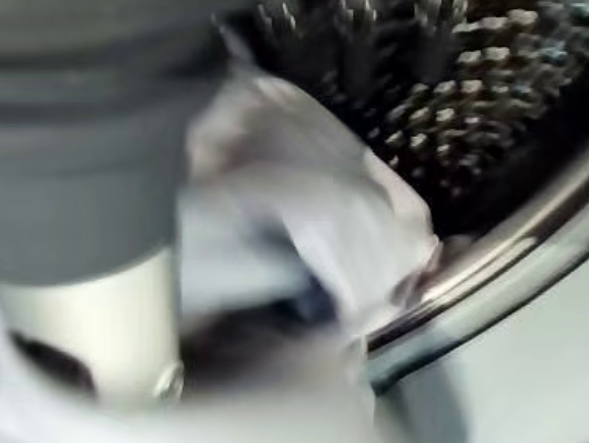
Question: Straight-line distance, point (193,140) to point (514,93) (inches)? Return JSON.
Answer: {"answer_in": 3.2}

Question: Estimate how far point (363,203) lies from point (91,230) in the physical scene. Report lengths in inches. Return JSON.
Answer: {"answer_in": 2.4}

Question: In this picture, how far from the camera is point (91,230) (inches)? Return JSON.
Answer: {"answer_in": 2.4}

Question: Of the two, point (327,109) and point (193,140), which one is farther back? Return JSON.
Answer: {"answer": "point (327,109)"}

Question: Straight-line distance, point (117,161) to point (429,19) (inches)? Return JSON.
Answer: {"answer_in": 3.4}

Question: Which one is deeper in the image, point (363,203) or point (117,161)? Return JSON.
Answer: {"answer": "point (363,203)"}

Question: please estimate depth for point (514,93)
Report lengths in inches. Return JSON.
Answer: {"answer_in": 4.8}

